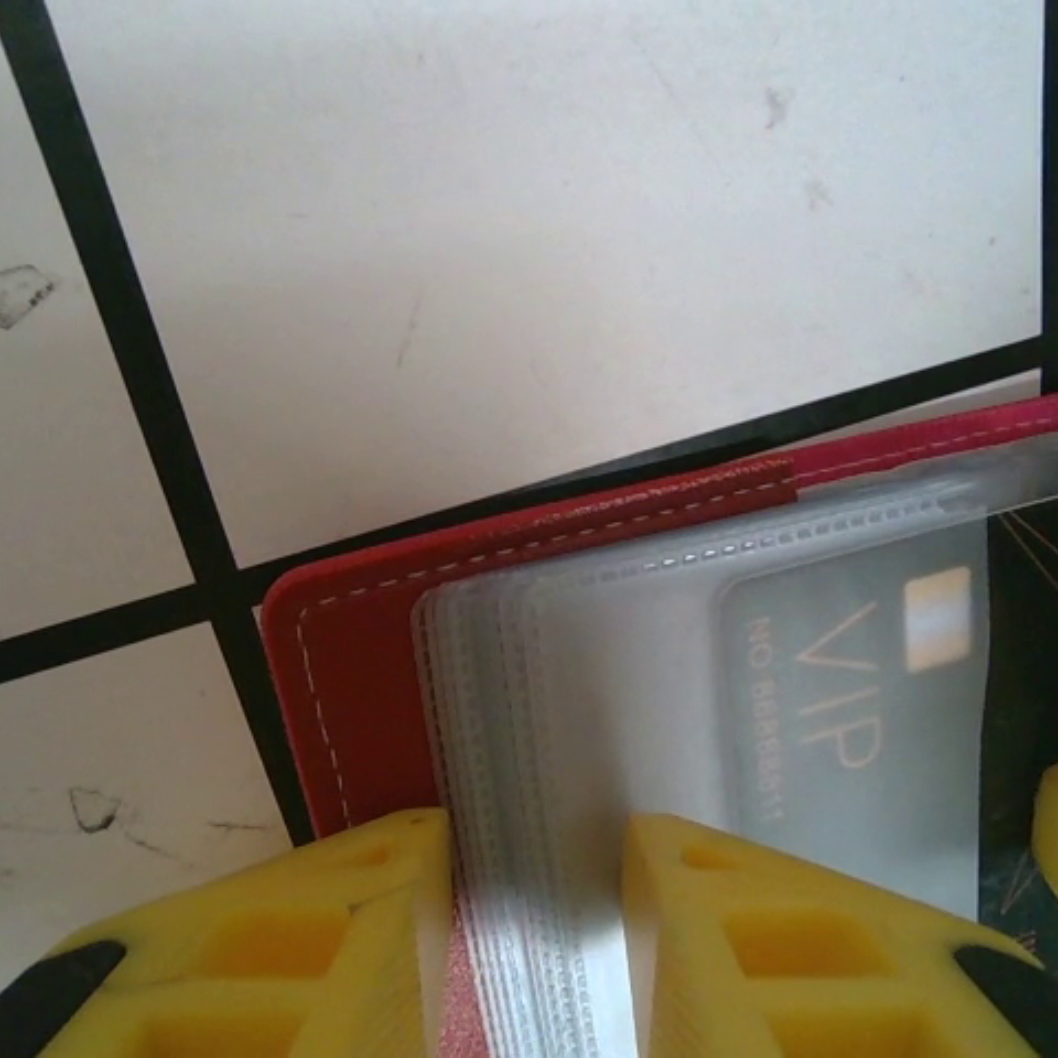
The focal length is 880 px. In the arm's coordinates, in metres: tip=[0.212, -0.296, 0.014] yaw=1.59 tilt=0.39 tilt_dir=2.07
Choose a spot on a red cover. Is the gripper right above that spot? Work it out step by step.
Red cover: at (364, 682)
Spot straight below the gripper: (538, 851)
Gap right in the image: about -0.017 m
Gap up in the image: about 0.021 m
Image right, in the arm's axes = (cos(yaw), sin(yaw)) = (cos(1.59), sin(1.59)) = (-0.019, 1.000)
Image up, in the arm's axes = (-sin(yaw), cos(yaw)) = (-1.000, -0.019)
Move = gap right * image right + gap up * image up = -0.017 * (-0.019, 1.000) + 0.021 * (-1.000, -0.019) = (-0.021, -0.017) m
Target = tip + move = (0.212, -0.296) + (-0.021, -0.017) = (0.191, -0.313) m
Length of the move = sqrt((-0.021)^2 + (-0.017)^2) = 0.027 m
Lined up (within 0.02 m)? 0.027 >= 0.02, so no
